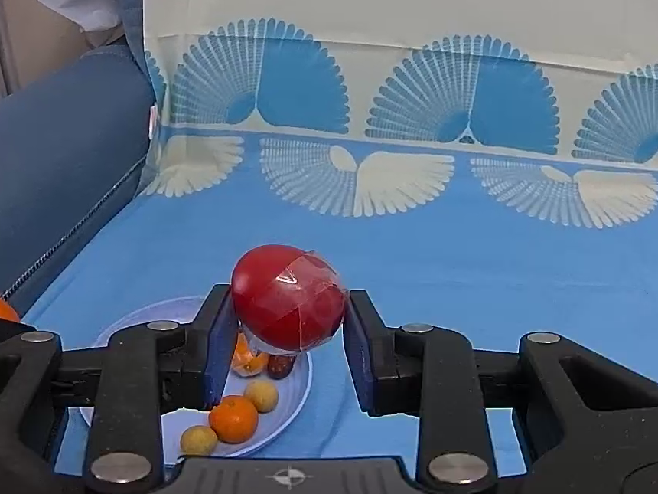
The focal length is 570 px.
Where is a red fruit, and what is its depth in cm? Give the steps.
Pixel: (289, 298)
Opposite edges: (232, 299), (345, 299)
Span in the image = 345 - 232 = 113 px
Actual span ~ 2.7 cm
Depth = focal length * actual span / span in the image = 570 * 2.7 / 113 = 13.6 cm
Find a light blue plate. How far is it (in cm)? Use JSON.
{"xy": [294, 388], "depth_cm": 45.2}
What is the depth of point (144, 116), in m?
0.83
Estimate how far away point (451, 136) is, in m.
0.80
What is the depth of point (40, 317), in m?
0.53
